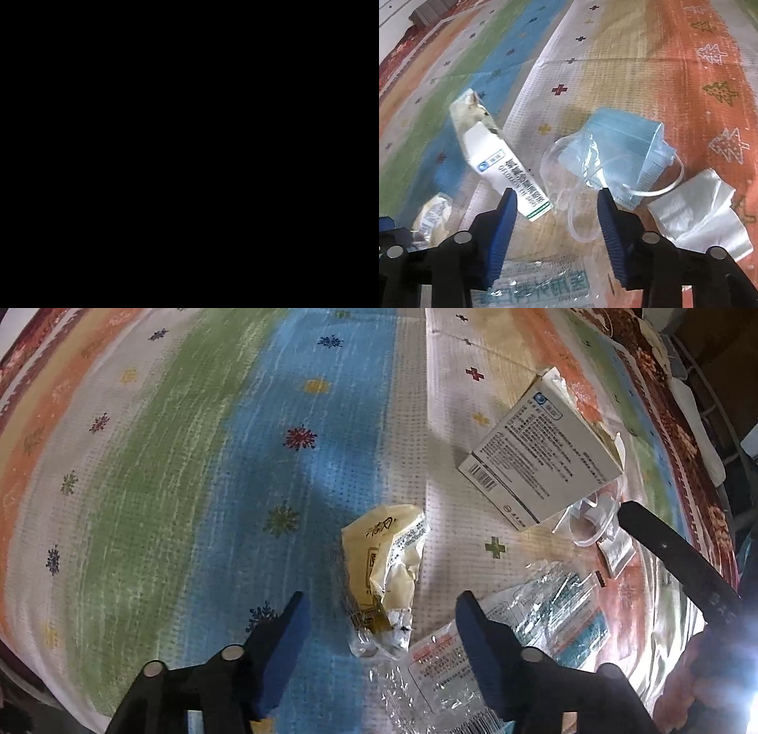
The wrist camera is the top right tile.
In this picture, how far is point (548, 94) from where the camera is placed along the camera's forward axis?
28.9 cm

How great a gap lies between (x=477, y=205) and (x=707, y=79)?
29.0cm

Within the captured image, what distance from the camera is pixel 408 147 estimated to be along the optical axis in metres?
0.338

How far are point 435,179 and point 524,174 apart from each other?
0.185 meters

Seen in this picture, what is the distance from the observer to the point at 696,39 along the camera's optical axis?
0.263 meters

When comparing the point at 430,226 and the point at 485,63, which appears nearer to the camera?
the point at 430,226

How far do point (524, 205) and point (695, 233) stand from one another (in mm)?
134

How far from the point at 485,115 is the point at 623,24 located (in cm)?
29.6

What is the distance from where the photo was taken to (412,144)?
1.112 ft

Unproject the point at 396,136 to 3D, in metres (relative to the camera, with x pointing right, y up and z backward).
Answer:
(-0.340, 0.029, -0.376)

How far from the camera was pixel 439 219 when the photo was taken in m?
0.213

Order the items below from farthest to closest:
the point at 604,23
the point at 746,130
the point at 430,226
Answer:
the point at 604,23, the point at 430,226, the point at 746,130

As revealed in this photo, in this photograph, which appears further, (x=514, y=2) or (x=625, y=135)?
(x=514, y=2)

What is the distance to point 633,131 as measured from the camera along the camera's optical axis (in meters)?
0.188

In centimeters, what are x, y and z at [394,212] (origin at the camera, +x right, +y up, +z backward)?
(-25.0, -9.1, -26.5)

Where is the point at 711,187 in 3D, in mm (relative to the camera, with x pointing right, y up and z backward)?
(112, -28, -158)

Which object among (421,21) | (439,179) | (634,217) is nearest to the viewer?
(634,217)

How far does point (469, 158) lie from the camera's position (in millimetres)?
125

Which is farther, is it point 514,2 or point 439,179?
point 514,2

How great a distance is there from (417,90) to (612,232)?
0.554 meters

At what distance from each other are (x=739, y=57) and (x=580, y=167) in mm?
253

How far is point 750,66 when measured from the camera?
215 mm

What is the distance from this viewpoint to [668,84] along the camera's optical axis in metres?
0.240
